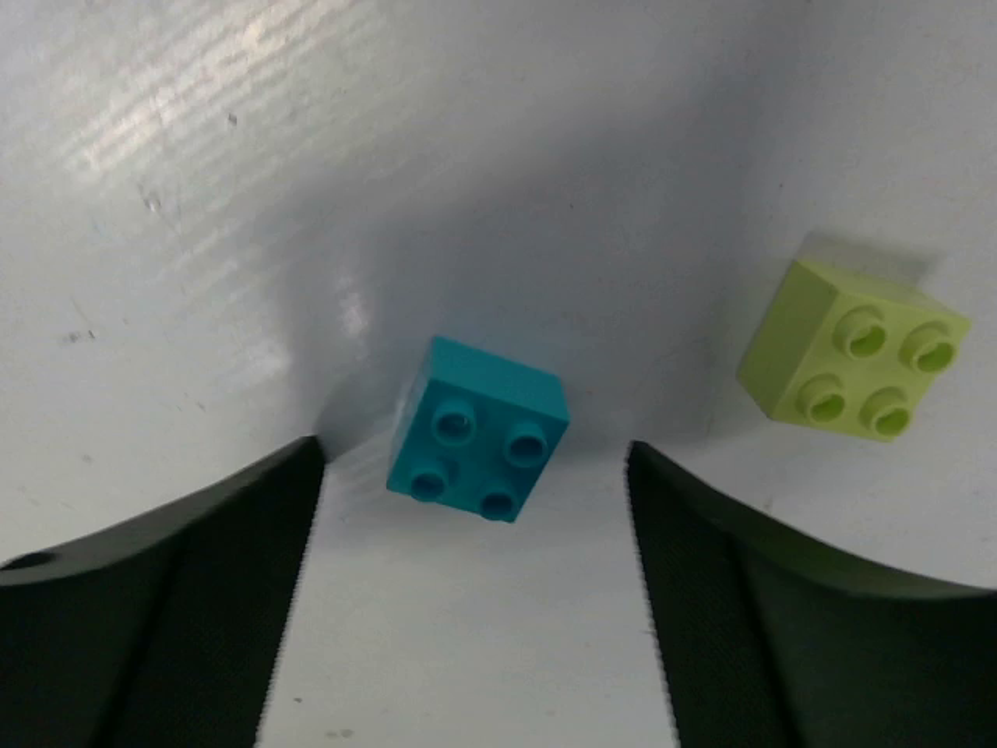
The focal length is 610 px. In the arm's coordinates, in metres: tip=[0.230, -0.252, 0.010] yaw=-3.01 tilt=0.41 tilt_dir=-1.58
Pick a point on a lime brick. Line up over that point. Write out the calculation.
Lime brick: at (856, 368)
Where the gripper would land: (472, 450)
Offset right in the picture: about 0.079 m
Offset up in the picture: about 0.029 m
Picture right, in the arm's axes = (cos(yaw), sin(yaw)) = (cos(-3.01), sin(-3.01)) = (-0.991, -0.131)
Picture up, in the arm's axes = (-sin(yaw), cos(yaw)) = (0.131, -0.991)
Move = offset right * picture right + offset up * picture up = 0.079 * (-0.991, -0.131) + 0.029 * (0.131, -0.991) = (-0.074, -0.039) m
New position = tip + move = (0.230, -0.252) + (-0.074, -0.039) = (0.156, -0.291) m
Distance to move = sqrt((-0.074)^2 + (-0.039)^2) = 0.084 m
Already lined up (within 0.02 m)? 0.084 >= 0.02, so no
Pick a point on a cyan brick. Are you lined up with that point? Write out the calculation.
Cyan brick: at (477, 452)
Where the gripper would land: (472, 450)
Offset right in the picture: about 0.001 m
Offset up in the picture: about 0.009 m
Picture right, in the arm's axes = (cos(yaw), sin(yaw)) = (cos(-3.01), sin(-3.01)) = (-0.991, -0.131)
Picture up, in the arm's axes = (-sin(yaw), cos(yaw)) = (0.131, -0.991)
Move = offset right * picture right + offset up * picture up = 0.001 * (-0.991, -0.131) + 0.009 * (0.131, -0.991) = (0.000, -0.009) m
New position = tip + move = (0.230, -0.252) + (0.000, -0.009) = (0.230, -0.261) m
Distance to move = sqrt(0.000^2 + (-0.009)^2) = 0.009 m
Lined up (within 0.02 m)? 0.009 < 0.02, so yes
